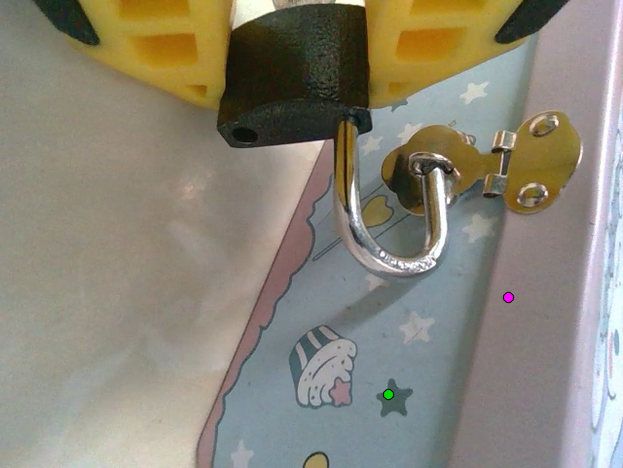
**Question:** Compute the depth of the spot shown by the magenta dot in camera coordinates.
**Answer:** That's 6.8 cm.

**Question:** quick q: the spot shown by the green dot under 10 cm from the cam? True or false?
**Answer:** True

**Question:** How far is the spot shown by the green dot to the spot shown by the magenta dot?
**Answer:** Looks like 2.8 cm.

